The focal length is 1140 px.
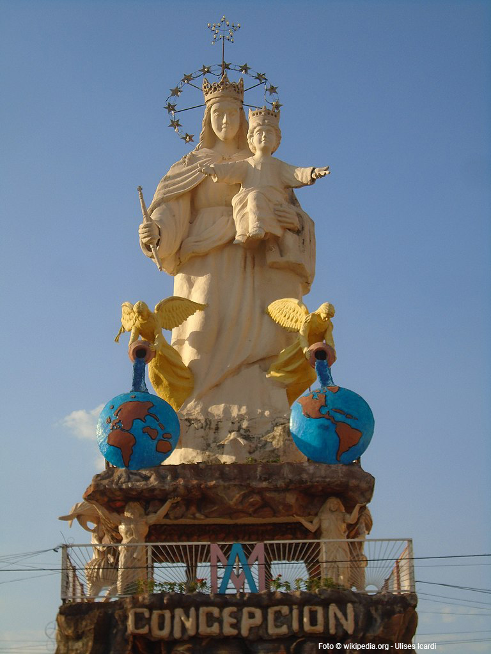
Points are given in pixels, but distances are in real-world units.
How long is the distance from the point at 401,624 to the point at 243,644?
87.2 inches

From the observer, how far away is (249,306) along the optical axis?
67.9 feet

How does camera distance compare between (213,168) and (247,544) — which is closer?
(247,544)

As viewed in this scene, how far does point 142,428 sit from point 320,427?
2.79 meters

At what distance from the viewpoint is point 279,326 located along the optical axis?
806 inches

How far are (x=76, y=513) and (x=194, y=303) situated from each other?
4.30 m

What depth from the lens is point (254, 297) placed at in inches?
823

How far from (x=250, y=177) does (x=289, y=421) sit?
16.7ft

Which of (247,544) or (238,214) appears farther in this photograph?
(238,214)

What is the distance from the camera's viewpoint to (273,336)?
66.9ft

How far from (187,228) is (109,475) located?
6025 mm

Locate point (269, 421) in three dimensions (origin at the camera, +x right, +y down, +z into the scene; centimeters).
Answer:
(40, 160, 1928)

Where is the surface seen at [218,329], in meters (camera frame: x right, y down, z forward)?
(-0.49, 0.05, 20.59)

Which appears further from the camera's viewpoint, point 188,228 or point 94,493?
point 188,228

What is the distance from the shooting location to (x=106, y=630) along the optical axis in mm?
15734

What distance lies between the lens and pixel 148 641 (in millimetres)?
15750

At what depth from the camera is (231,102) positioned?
73.8ft

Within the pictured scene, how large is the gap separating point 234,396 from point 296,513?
2889 millimetres

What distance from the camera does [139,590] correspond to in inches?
638

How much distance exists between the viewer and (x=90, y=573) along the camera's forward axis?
17234 millimetres

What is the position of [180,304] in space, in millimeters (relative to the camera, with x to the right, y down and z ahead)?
(-1160, -394, 20406)
